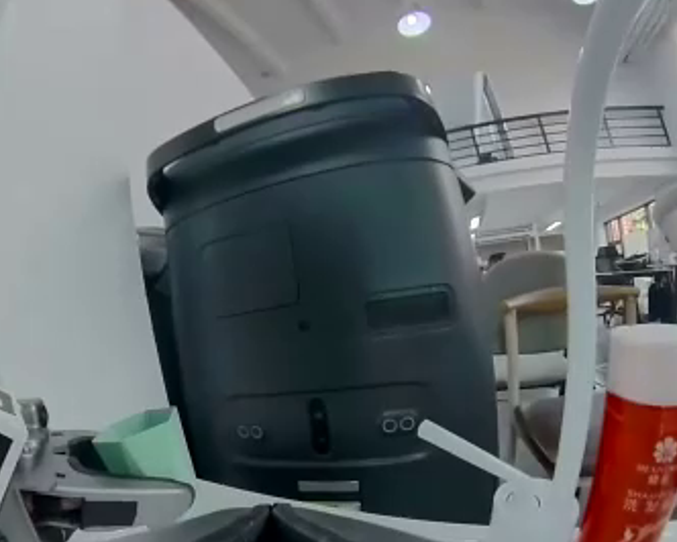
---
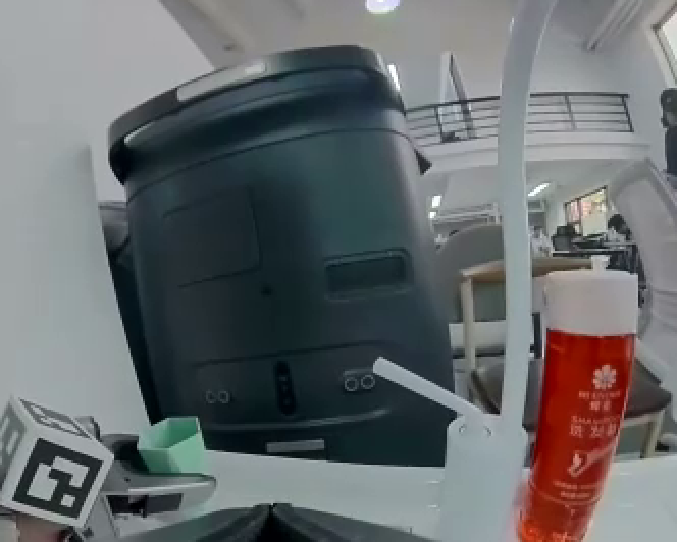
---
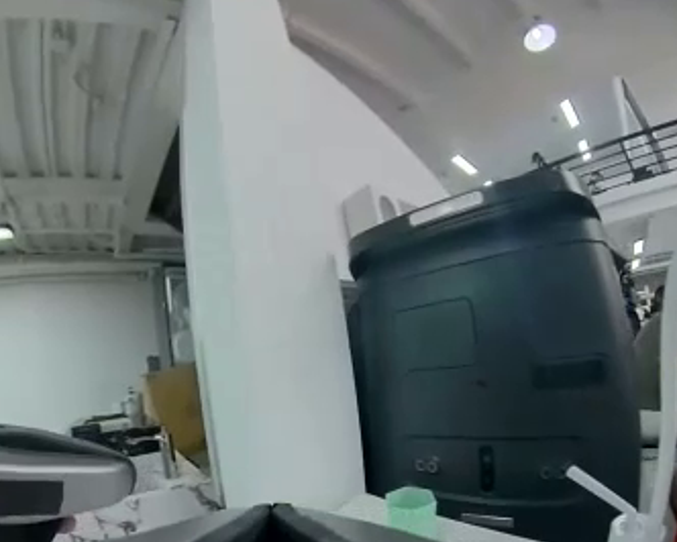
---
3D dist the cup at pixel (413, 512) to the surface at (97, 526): 0.660 metres
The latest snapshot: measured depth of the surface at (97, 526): 0.375 metres
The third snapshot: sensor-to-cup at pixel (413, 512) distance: 0.315 metres
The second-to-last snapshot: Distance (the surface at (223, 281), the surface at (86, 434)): 0.307 metres
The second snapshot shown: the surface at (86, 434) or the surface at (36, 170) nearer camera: the surface at (86, 434)
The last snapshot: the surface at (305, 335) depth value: 0.553 metres
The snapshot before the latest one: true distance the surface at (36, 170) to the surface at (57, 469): 0.411 metres
